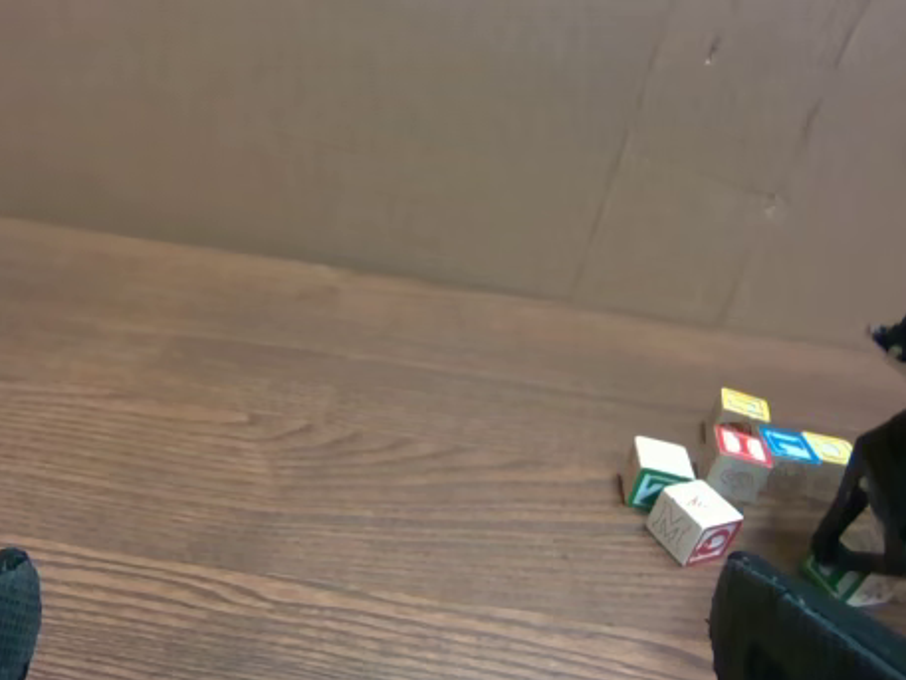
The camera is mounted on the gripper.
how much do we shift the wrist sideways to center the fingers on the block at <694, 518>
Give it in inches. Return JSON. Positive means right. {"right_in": 6.7}
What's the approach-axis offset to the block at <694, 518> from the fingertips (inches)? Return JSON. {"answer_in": 7.5}
